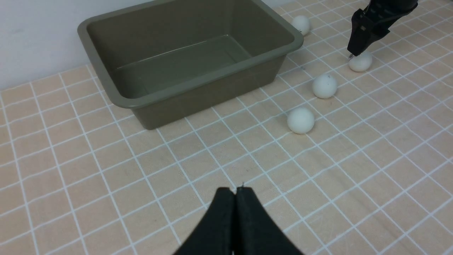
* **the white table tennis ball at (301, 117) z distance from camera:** 0.48 m.
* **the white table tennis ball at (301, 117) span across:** 0.04 m.
